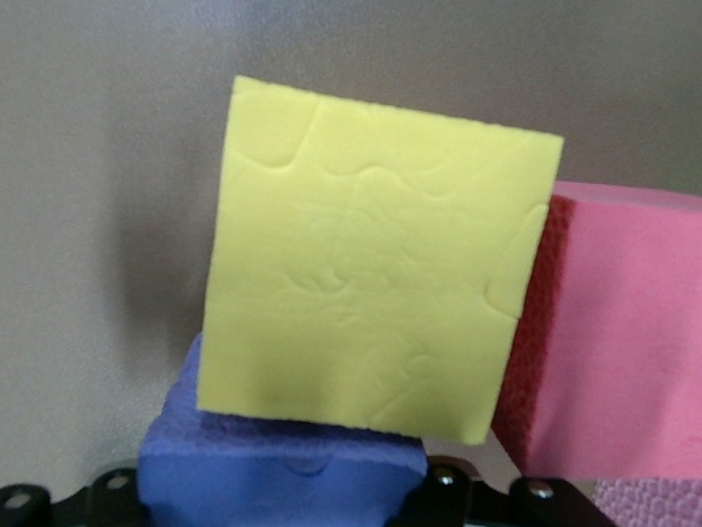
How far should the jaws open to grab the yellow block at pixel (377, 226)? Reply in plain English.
About 2.2 inches, judging by the image.
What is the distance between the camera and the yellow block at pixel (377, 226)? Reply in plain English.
Around 3.3 inches.
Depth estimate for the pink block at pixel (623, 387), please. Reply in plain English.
Its depth is about 4.0 inches.
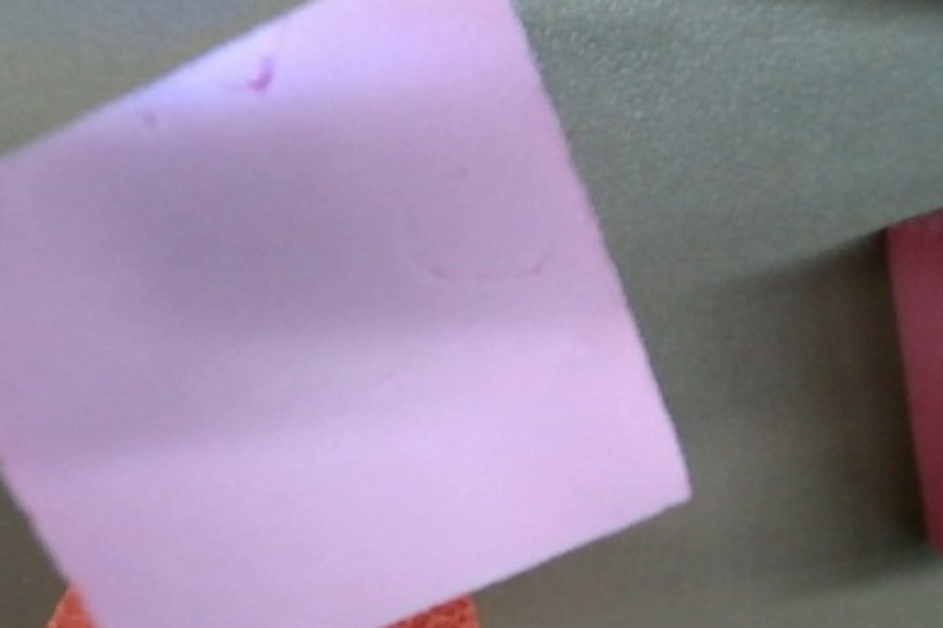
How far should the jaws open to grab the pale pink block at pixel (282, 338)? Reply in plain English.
About 2.4 inches, judging by the image.
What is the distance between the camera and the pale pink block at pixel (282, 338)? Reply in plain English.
Around 3.5 inches.
